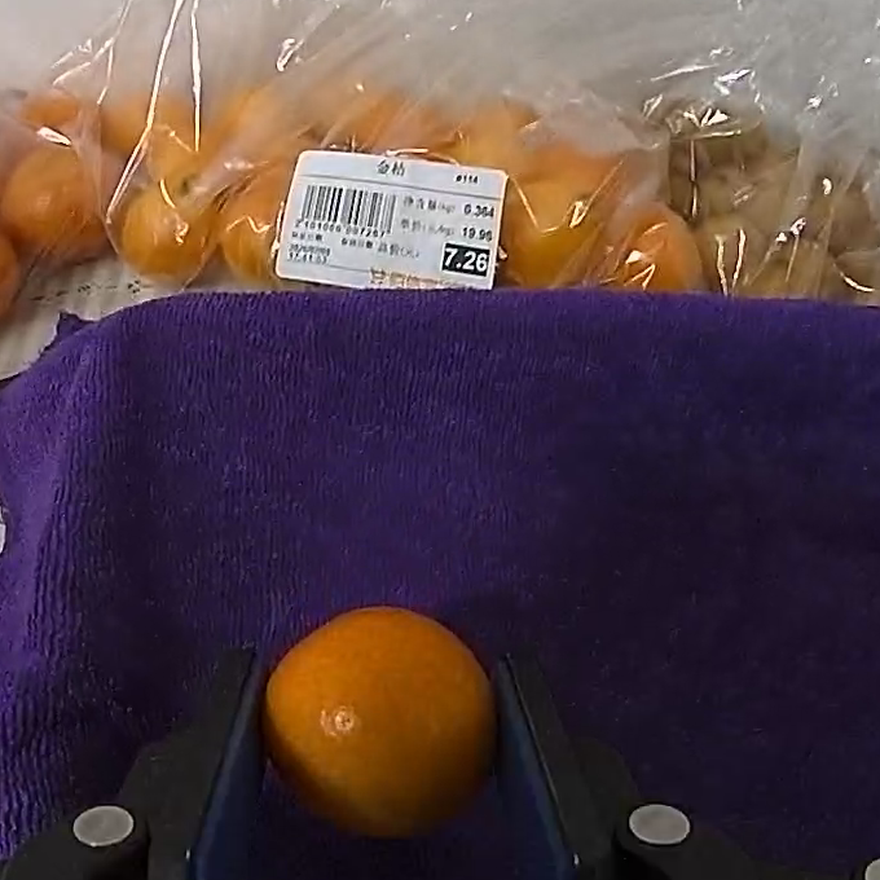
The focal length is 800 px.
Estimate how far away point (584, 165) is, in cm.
21.2
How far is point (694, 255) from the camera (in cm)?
20.9
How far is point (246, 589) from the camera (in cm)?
14.5
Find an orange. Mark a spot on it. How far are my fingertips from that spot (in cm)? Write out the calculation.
Where the fingertips would meet: pixel (376, 679), depth ≈ 13.1 cm
Orange: pixel (379, 721), depth ≈ 10.0 cm
Forward = object depth - fingertip depth = 10.0 - 13.1 = -3.1 cm
Right of the fingertips ≈ 0.1 cm
Down from the fingertips ≈ -0.2 cm
Distance = √(forward² + right² + down²) = √((-3.1)² + 0.1² + (-0.2)²) = 3.1 cm
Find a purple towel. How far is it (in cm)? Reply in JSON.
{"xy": [832, 564], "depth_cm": 16.0}
